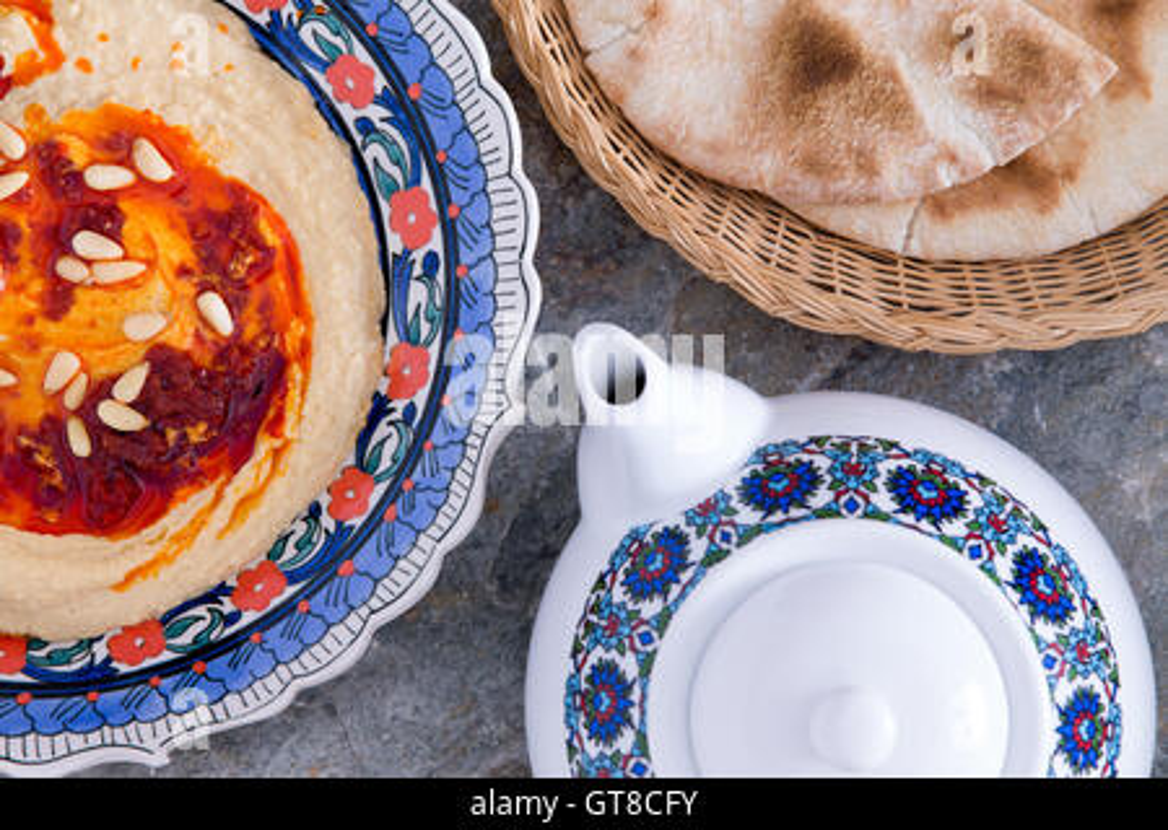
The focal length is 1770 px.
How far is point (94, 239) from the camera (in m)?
0.514
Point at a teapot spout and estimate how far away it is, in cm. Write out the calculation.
Pixel: (655, 426)
Edge pixels: (577, 379), (735, 470)
Apparent size = sqrt((735 - 577)^2 + (470 - 379)^2) = 182 px
Actual size ≈ 4.8 cm
Depth = focal length * actual size / apparent size = 1770 * 4.8 / 182 = 46.7 cm
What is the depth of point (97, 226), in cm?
51.6
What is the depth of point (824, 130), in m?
0.545
